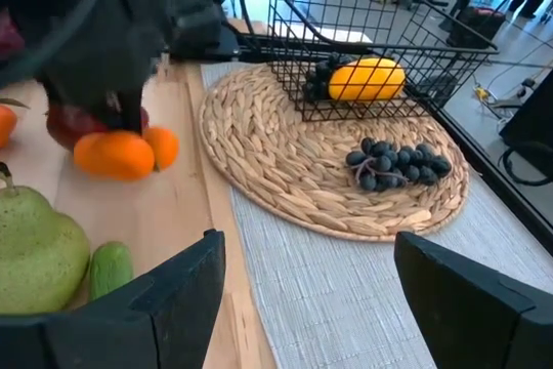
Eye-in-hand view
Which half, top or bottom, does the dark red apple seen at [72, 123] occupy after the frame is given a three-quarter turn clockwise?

bottom

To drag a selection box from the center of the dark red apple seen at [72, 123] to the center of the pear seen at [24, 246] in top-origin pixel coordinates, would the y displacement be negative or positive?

positive

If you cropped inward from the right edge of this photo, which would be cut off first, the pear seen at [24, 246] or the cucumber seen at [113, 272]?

the cucumber

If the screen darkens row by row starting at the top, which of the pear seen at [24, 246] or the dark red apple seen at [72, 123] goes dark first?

the dark red apple

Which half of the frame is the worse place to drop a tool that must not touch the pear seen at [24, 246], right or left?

left

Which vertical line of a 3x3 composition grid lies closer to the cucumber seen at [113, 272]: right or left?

left

